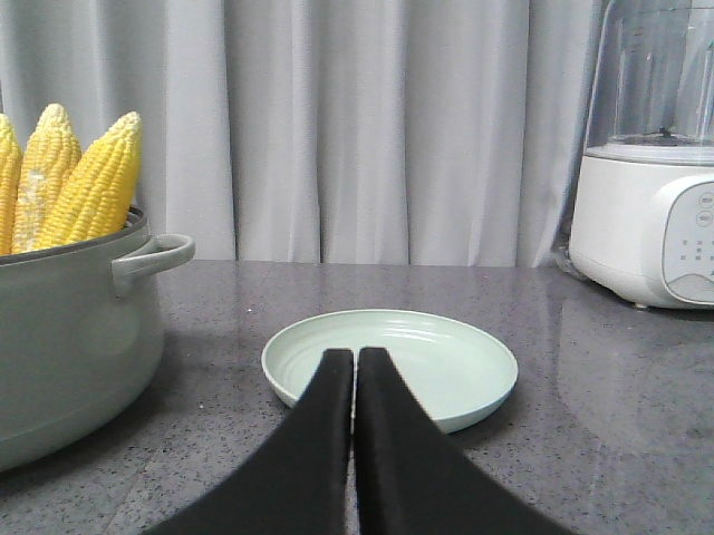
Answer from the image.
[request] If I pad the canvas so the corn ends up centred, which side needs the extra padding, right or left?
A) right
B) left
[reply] B)
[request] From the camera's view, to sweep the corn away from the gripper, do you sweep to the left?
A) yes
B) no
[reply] A)
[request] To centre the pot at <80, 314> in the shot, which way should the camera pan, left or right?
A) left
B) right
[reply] A)
